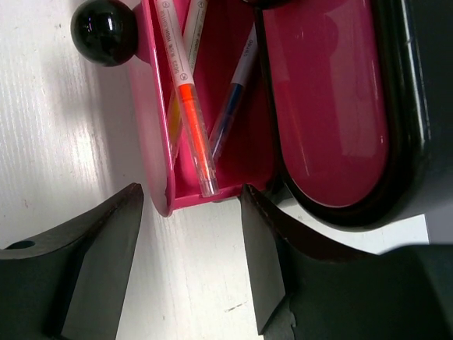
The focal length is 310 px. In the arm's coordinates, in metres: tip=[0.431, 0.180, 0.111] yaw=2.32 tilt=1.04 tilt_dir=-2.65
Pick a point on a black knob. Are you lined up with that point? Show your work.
Black knob: at (104, 27)
Where the gripper would land if lowered straight down: (190, 191)
Gap right in the image: about -0.044 m
Gap up in the image: about 0.071 m
Image right, in the arm's axes = (cos(yaw), sin(yaw)) = (cos(2.32), sin(2.32)) = (-0.681, 0.732)
Image up, in the arm's axes = (-sin(yaw), cos(yaw)) = (-0.732, -0.681)
Move = gap right * image right + gap up * image up = -0.044 * (-0.681, 0.732) + 0.071 * (-0.732, -0.681) = (-0.022, -0.081) m
New position = tip + move = (0.431, 0.180) + (-0.022, -0.081) = (0.409, 0.099) m
Distance to move = sqrt((-0.022)^2 + (-0.081)^2) = 0.084 m
Lined up (within 0.02 m)? 0.084 >= 0.02, so no
